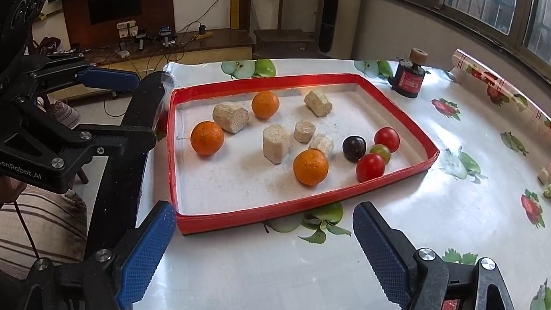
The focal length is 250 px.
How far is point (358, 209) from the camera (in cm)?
10.7
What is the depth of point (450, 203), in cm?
21.7
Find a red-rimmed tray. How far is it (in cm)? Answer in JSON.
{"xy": [295, 204], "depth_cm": 19.2}
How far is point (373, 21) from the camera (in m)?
1.775
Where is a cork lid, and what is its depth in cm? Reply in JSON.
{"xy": [418, 56], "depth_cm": 36.0}
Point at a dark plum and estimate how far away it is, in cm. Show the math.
Position in the image: (354, 147)
Opposite edges: (344, 157), (363, 138)
Apparent size = √((363 - 344)² + (157 - 138)²) = 27 px
Actual size ≈ 3.0 cm
Depth = focal length × actual size / apparent size = 250 × 3.0 / 27 = 27.8 cm
